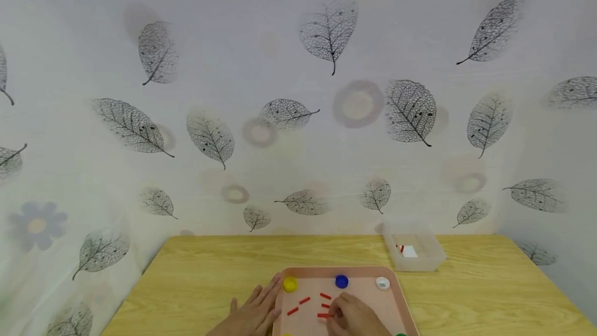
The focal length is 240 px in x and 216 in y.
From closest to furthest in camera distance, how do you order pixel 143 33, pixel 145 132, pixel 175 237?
1. pixel 143 33
2. pixel 145 132
3. pixel 175 237

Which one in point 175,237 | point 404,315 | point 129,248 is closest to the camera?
point 404,315

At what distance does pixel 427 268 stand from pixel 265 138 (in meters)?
0.525

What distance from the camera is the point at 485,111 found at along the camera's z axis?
474 mm

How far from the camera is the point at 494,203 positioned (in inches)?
23.97

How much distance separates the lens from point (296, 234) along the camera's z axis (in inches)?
27.72

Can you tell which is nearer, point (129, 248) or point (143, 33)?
point (143, 33)

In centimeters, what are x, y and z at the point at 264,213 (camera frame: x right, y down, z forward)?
(-9.6, 14.1, 65.0)

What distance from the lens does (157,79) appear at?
1.469 ft

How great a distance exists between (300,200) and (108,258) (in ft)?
1.530

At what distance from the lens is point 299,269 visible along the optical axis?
0.567 meters

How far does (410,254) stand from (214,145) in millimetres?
575

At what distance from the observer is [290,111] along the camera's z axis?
46.9 centimetres

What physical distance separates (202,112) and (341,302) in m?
0.499

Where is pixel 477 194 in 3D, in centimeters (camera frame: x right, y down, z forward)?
(44.7, 7.4, 58.7)

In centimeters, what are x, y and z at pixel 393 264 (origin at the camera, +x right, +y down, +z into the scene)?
(24.0, 27.1, 59.2)

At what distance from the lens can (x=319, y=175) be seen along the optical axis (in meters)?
0.561

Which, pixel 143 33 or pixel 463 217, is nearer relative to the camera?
pixel 143 33

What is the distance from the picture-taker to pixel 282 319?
49.1 cm

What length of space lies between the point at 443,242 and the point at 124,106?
0.867 metres

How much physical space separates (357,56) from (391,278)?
1.698ft

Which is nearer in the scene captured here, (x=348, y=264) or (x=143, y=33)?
(x=143, y=33)

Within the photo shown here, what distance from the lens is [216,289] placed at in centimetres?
55.9
